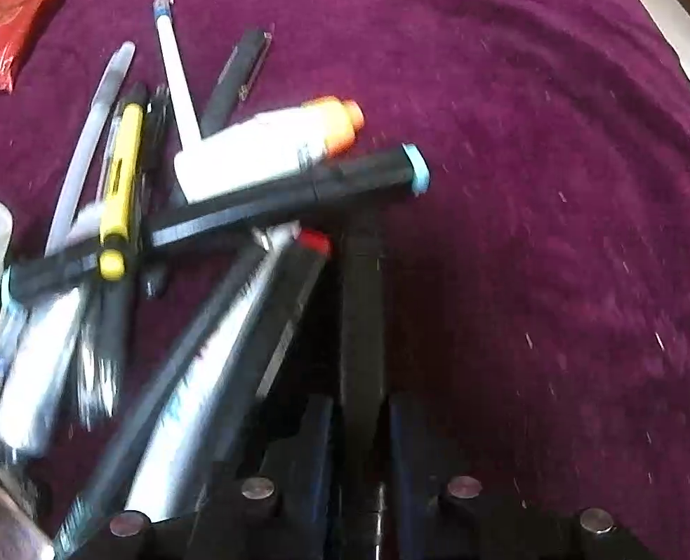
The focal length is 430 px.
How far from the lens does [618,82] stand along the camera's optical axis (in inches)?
6.38

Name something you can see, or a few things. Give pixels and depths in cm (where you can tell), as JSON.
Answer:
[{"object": "black pen", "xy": [361, 323], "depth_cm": 12.2}, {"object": "red packet", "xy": [6, 29]}, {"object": "orange cap", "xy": [337, 130], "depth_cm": 14.6}]

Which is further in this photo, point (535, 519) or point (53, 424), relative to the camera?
point (53, 424)

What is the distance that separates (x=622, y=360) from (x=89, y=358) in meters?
0.181

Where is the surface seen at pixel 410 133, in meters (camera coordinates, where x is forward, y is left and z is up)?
(0.164, -0.026, 0.058)

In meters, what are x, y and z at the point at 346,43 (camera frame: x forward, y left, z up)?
(0.187, 0.000, 0.114)

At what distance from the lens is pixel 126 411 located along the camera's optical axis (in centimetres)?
12.7

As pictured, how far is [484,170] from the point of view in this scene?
0.511 feet

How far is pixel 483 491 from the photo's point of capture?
0.073 metres

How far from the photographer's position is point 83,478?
0.121 m

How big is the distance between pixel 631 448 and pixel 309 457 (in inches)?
4.23

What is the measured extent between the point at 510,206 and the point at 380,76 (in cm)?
8.2

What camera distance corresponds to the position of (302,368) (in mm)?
126

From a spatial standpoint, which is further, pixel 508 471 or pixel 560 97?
pixel 560 97

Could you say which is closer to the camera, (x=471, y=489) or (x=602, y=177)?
(x=471, y=489)

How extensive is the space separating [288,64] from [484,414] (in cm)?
16.8

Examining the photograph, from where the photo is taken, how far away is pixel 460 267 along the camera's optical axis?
14.2 cm

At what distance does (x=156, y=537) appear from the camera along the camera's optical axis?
6.7 centimetres
